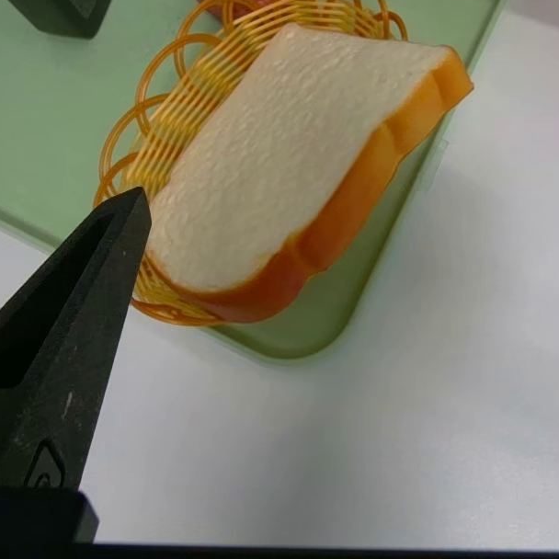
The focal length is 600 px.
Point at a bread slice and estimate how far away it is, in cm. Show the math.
Location: (283, 171)
Opposite edges: (186, 299), (389, 41)
Apparent span = sqrt((389 - 186)^2 + (299 - 41)^2) = 328 px
True span: about 12.9 cm
Depth = focal length * true span / apparent span = 600 * 12.9 / 328 = 23.6 cm
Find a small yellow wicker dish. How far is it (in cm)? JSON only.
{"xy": [168, 114], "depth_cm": 28.1}
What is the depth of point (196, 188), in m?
0.26
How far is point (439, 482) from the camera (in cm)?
26.6
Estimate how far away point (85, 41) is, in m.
0.35
